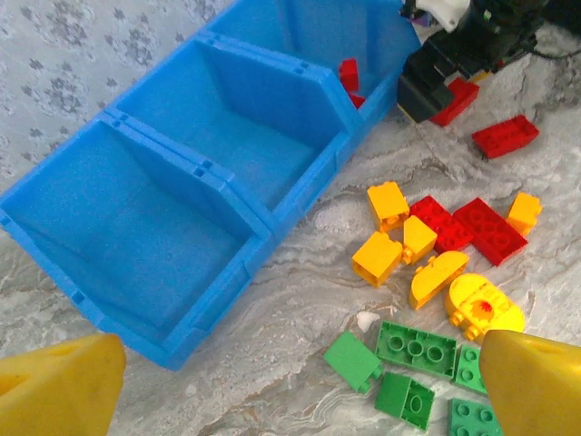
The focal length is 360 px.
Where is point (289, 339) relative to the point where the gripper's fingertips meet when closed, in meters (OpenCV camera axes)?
(-0.007, 0.081, 0.251)

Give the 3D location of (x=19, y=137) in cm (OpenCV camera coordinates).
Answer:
(-34.9, -10.3, 44.6)

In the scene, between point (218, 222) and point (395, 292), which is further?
point (218, 222)

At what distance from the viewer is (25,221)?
371mm

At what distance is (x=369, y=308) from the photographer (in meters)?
0.345

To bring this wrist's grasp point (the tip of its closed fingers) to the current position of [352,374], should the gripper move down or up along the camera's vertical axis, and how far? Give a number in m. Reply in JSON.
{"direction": "down", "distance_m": 0.092}

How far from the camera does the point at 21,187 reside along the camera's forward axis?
0.356 metres

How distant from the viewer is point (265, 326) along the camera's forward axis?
354 mm

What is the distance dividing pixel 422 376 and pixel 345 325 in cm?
7.9

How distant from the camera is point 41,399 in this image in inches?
2.60

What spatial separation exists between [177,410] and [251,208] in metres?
0.200

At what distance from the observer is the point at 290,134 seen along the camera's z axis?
0.465 m

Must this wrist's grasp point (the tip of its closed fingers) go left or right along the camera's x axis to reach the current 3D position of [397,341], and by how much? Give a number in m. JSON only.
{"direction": "right", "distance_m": 0.089}

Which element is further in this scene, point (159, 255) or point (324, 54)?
point (324, 54)

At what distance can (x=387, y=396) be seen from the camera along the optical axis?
287 millimetres

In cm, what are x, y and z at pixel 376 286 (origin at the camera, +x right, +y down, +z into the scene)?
(8.0, 6.7, 35.0)

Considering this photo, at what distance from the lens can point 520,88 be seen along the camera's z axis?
0.451 meters

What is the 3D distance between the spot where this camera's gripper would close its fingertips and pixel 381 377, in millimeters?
254

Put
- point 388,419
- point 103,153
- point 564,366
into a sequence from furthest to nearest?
point 103,153 → point 388,419 → point 564,366

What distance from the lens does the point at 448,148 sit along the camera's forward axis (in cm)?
42.4

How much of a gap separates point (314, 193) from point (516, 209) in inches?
7.75

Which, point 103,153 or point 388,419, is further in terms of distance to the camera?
point 103,153

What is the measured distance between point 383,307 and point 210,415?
189mm

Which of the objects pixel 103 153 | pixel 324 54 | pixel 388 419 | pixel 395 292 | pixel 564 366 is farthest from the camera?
pixel 324 54

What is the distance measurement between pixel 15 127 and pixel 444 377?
55.0 cm

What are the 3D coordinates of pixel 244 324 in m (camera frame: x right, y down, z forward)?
(-0.051, 0.107, 0.359)

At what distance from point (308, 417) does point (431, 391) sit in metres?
0.106
